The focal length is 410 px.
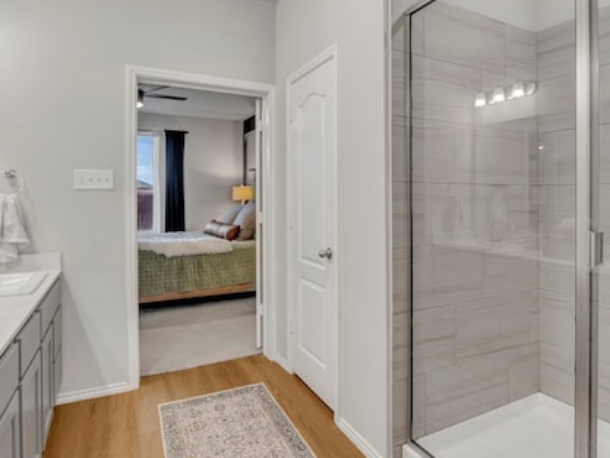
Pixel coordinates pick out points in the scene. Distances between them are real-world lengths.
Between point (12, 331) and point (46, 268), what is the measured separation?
1176 millimetres

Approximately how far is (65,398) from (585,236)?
9.26ft

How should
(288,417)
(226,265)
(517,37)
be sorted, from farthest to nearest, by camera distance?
(226,265) → (288,417) → (517,37)

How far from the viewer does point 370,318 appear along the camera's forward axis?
1.98 m

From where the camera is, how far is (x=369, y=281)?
199cm

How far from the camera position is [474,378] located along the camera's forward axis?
197 cm

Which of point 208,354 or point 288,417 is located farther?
point 208,354

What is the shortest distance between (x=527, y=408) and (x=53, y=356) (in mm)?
2351

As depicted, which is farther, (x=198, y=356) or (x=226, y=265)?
(x=226, y=265)

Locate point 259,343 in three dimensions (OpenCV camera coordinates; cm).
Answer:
(-35, 89, 331)

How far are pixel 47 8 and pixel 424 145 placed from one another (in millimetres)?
2291

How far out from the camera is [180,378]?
2.88 metres

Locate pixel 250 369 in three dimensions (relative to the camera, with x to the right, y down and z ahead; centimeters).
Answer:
(-38, 99, 300)

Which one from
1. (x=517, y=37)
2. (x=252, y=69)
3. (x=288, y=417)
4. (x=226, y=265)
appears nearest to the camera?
(x=517, y=37)

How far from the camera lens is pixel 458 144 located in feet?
6.04

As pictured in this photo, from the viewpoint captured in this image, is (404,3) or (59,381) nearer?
(404,3)

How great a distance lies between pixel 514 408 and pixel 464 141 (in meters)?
1.29

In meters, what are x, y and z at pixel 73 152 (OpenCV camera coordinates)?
(-1.37, -0.46, 2.48)

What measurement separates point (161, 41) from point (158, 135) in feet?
14.5

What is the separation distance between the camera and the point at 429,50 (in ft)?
5.96

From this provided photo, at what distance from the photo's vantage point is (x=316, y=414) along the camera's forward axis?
7.85ft

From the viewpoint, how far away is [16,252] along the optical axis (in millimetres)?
2336

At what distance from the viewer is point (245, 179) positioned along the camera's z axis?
24.0 feet
